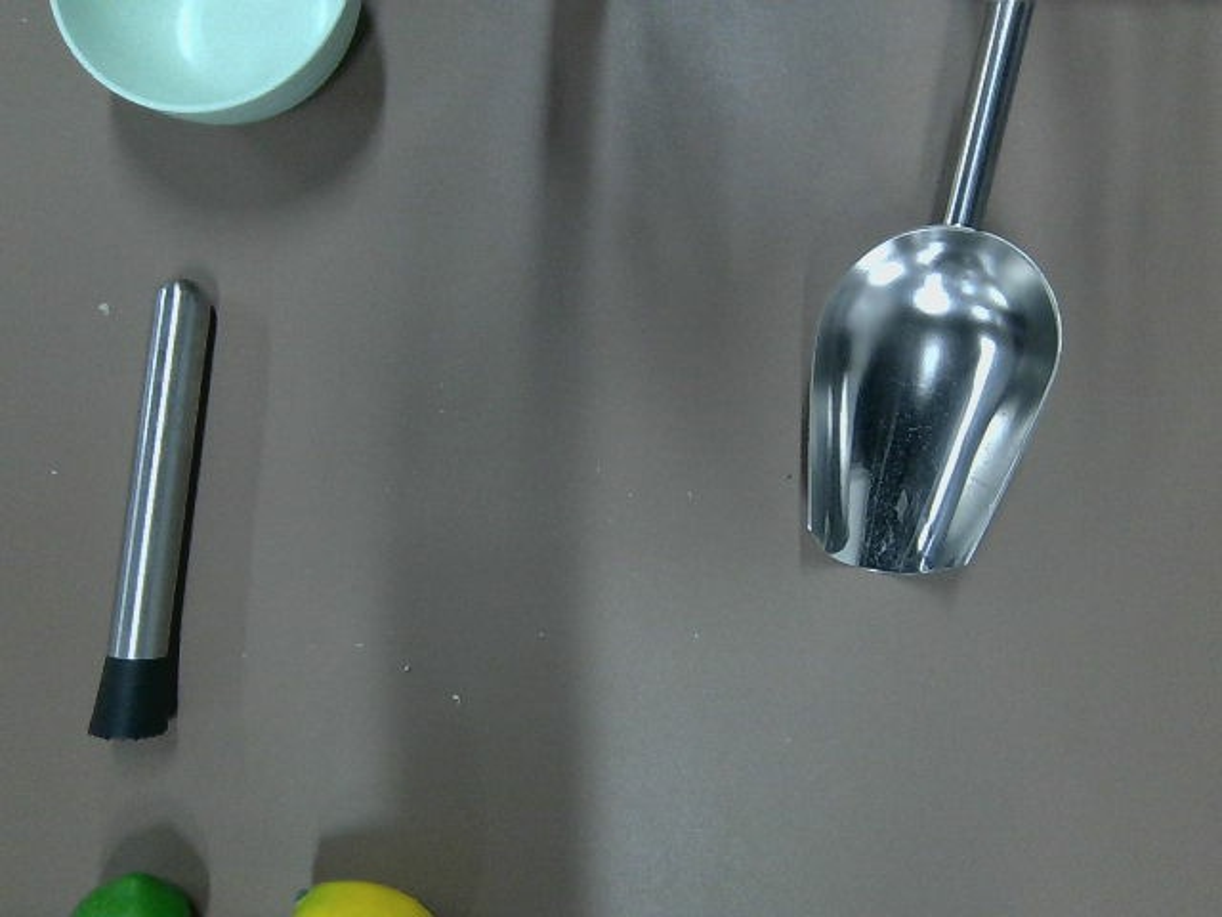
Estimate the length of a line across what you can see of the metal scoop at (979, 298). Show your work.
Actual size: about 8.1 cm
Opposite edges: (866, 254), (1058, 329)
Size in pixels = sqrt((1058 - 866)^2 + (329 - 254)^2) = 206 px
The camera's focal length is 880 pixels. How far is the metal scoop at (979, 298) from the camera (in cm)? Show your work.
Depth = focal length * actual size / size in pixels = 880 * 8.1 / 206 = 34.6 cm
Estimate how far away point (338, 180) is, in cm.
41.6
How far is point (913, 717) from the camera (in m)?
0.39
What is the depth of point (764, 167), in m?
0.40
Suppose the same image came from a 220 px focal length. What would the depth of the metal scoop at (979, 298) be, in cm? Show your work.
Depth = focal length * actual size / size in pixels = 220 * 8.1 / 206 = 8.7 cm
